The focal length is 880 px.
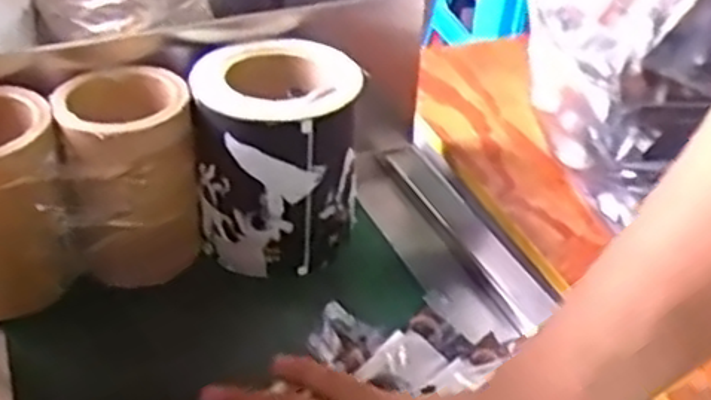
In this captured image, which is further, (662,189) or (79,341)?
(79,341)

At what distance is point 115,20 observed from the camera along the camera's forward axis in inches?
72.88

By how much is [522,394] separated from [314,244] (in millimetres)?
332

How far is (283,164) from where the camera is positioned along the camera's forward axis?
23.98 inches

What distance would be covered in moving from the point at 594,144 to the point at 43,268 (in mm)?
390

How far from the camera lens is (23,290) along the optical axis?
60.6 cm

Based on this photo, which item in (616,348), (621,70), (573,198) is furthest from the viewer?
(573,198)

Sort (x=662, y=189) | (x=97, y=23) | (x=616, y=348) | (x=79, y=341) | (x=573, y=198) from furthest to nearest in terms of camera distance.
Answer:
(x=97, y=23) → (x=573, y=198) → (x=79, y=341) → (x=662, y=189) → (x=616, y=348)

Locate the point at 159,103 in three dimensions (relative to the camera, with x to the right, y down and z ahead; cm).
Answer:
(-13.7, -6.8, 61.2)

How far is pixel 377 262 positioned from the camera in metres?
0.720

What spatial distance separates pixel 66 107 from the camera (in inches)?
23.31

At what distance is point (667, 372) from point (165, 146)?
365mm

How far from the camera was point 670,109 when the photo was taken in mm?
578

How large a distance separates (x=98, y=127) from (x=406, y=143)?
0.316 metres

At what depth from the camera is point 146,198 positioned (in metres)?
0.609

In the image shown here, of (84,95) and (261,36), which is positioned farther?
(261,36)

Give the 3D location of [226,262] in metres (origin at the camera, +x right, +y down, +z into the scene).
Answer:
(-0.098, 0.048, 0.671)

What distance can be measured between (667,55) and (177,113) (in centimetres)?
31.8

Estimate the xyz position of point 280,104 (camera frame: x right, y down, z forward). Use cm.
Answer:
(-5.1, -6.5, 59.7)

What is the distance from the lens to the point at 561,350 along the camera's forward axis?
360 mm

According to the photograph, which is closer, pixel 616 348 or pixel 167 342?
pixel 616 348

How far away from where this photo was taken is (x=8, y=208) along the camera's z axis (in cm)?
57.2

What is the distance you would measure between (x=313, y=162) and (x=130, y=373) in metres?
0.220
